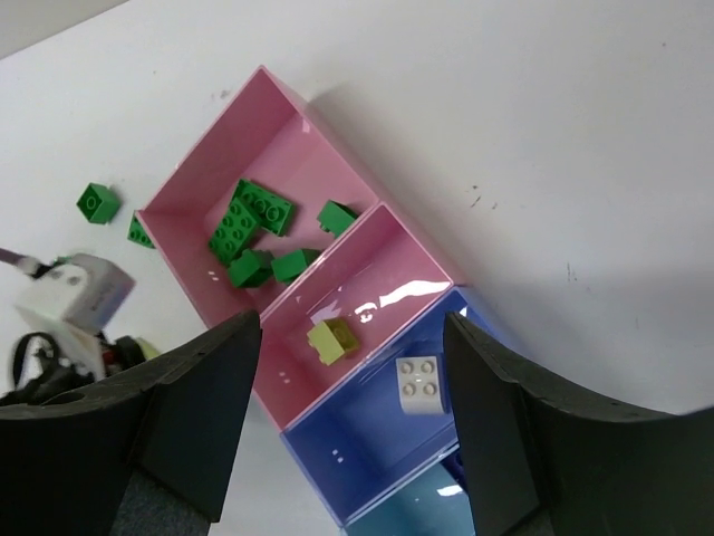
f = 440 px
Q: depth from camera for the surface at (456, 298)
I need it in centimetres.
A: 28.9 cm
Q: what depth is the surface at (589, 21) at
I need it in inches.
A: 12.4 in
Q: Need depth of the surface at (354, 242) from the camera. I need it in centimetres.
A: 31.2 cm
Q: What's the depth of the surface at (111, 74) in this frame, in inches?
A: 19.4 in
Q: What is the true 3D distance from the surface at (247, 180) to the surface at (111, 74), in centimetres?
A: 25.4 cm
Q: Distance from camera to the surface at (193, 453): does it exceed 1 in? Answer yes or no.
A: yes
